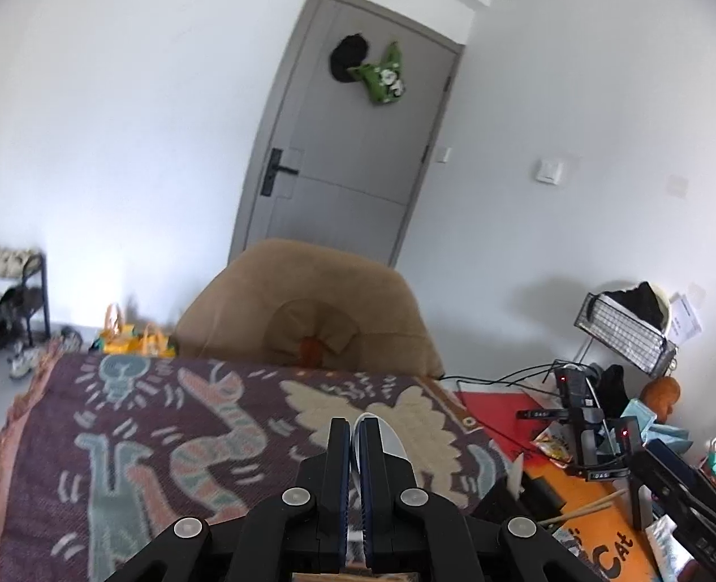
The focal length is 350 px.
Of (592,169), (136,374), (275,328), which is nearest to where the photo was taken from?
(136,374)

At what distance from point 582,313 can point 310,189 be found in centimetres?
130.4

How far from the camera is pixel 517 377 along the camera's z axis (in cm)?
104.5

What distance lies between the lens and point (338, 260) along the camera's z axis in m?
0.772

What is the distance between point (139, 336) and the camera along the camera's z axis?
4.123 feet

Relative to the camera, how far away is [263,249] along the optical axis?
0.729 meters

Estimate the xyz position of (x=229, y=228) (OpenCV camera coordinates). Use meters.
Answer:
(-0.604, -0.308, 1.569)

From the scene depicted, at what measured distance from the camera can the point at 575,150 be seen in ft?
3.079

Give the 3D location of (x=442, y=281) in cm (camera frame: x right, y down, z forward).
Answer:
(37.4, -4.7, 151.7)

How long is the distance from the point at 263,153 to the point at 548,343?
4.570 feet

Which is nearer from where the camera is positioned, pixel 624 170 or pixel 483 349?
pixel 624 170

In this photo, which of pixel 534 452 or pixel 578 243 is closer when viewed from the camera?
pixel 534 452

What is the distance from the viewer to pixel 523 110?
1.162m

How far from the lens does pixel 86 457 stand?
25.5 cm

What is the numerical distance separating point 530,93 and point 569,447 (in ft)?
4.240

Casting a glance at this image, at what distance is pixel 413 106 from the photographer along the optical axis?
5.331 feet

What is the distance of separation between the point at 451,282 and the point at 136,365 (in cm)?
127.0

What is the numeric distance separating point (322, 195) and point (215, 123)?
0.632 metres

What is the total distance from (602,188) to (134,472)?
1.240 meters

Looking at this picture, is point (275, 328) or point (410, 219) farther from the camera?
point (410, 219)

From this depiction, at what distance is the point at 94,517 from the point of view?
198 mm

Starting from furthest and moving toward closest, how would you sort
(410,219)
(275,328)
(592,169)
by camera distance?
(410,219) → (592,169) → (275,328)

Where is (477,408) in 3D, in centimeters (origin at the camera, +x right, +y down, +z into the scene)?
(23.4, 22.3, 62.0)
